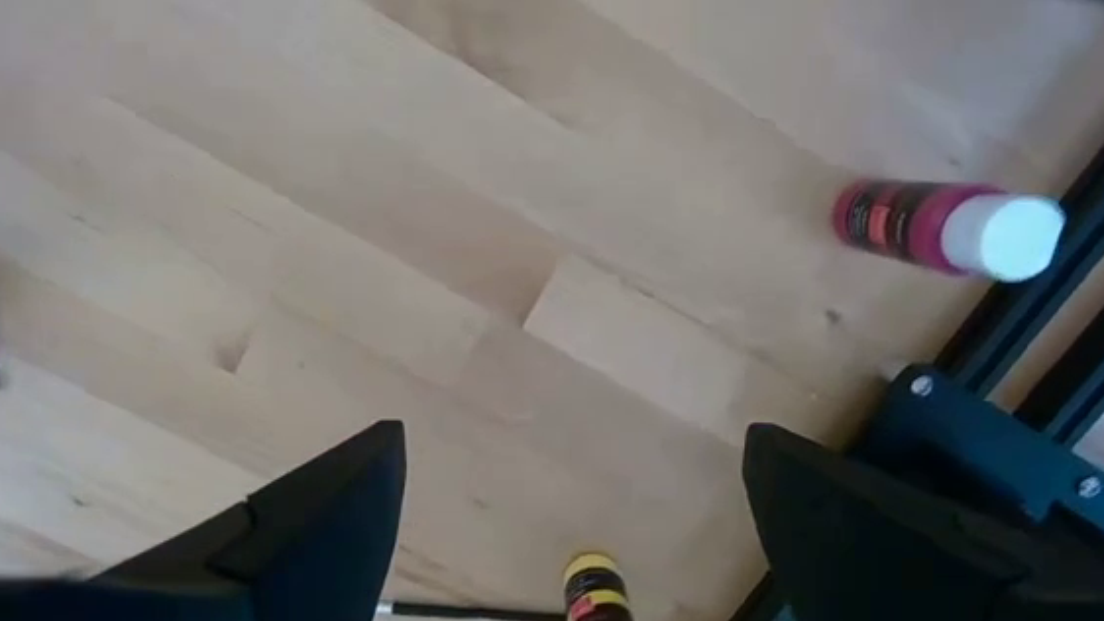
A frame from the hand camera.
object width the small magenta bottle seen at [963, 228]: 1.3 inches
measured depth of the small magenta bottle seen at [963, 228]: 8.5 inches
